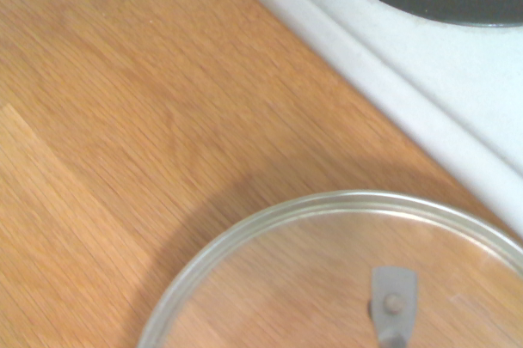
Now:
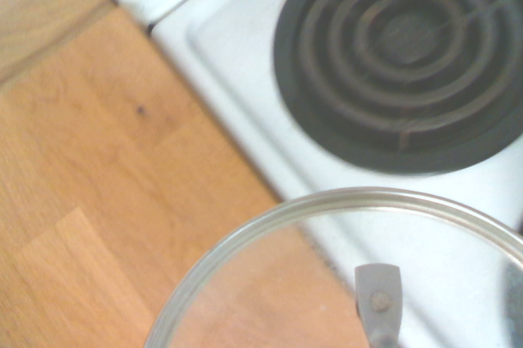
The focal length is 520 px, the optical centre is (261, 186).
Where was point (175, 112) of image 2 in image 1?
out of view
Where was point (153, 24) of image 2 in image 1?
out of view
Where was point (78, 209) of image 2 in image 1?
[10, 106]
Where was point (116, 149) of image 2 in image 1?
[61, 11]
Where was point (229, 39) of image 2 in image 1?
out of view
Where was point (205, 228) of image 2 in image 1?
[222, 119]
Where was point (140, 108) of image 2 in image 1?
out of view
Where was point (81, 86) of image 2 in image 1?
out of view
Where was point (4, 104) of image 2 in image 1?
out of view
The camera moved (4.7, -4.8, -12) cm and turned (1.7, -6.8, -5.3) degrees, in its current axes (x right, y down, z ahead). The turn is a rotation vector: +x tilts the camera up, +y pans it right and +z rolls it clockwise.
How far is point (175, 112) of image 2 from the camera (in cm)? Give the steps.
Match in image 1: out of view, so can't triangulate
Depth: about 34.9 cm
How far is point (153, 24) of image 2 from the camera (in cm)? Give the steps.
Match in image 1: out of view, so can't triangulate
Depth: about 37.7 cm
